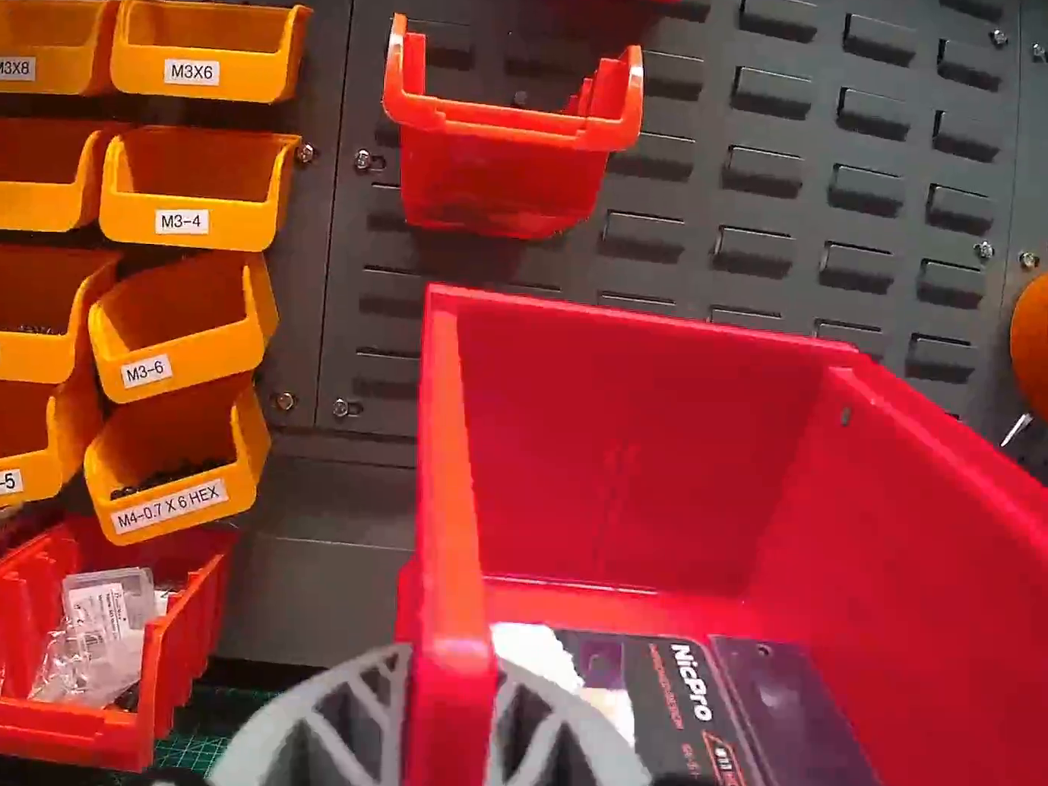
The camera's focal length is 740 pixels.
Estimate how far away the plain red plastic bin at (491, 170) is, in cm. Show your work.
Actual span ≈ 9.3 cm
Edge pixels: (391, 118), (620, 149)
Span in the image = √((620 - 391)² + (149 - 118)²) = 231 px
Distance = focal length · actual span / span in the image = 740 · 9.3 / 231 = 29.8 cm
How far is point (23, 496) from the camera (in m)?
0.382
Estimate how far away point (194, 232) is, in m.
0.369
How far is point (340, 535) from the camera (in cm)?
48.3
